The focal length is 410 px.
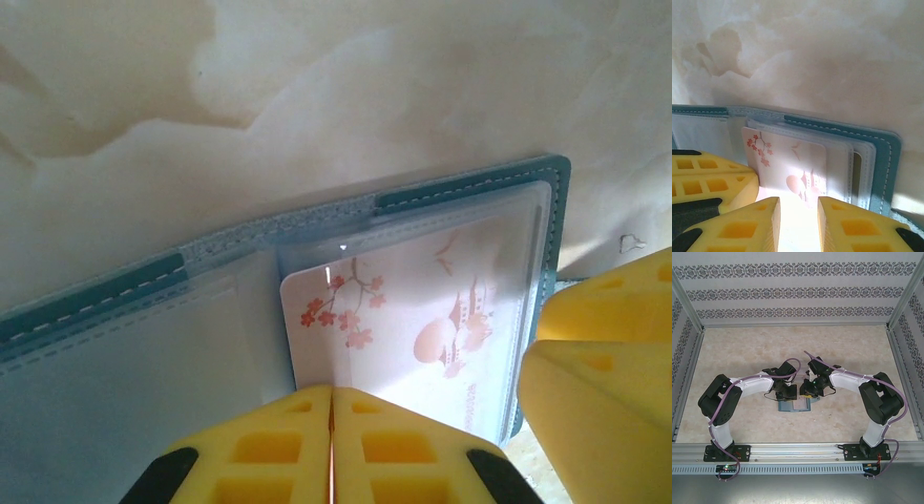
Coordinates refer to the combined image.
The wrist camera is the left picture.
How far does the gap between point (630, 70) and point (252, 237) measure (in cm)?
10.9

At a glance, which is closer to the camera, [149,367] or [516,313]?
[149,367]

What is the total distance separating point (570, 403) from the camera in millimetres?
68

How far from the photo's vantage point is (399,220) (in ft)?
0.299

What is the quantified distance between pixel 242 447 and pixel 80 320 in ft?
0.122

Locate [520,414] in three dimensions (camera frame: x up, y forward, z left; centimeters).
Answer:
(-5.6, 14.4, -6.7)

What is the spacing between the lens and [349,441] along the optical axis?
6.6 cm

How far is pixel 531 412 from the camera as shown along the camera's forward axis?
0.081m

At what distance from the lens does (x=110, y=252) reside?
0.074 meters

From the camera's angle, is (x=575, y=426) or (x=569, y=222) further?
(x=569, y=222)

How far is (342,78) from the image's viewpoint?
7.8 cm

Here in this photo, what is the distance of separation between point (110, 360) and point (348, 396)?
0.152 feet

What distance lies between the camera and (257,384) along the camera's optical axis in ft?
0.298

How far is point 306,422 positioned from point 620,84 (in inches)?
4.60

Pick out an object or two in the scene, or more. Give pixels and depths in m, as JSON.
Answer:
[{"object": "pale card", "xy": [409, 315], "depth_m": 0.098}]

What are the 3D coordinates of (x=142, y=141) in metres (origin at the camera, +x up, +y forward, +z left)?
(0.019, 0.069, 0.031)

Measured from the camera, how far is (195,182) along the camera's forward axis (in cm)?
7.5

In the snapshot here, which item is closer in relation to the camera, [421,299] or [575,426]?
[575,426]
